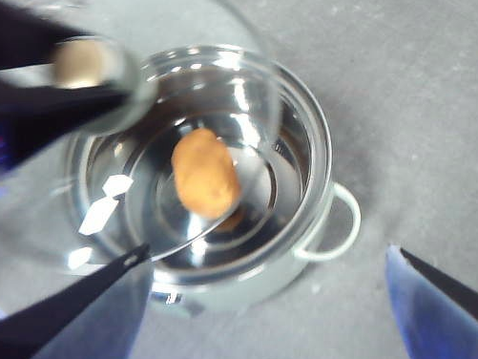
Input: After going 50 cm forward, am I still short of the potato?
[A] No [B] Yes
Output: [A]
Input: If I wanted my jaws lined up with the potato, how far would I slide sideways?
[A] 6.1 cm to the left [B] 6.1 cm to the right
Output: [A]
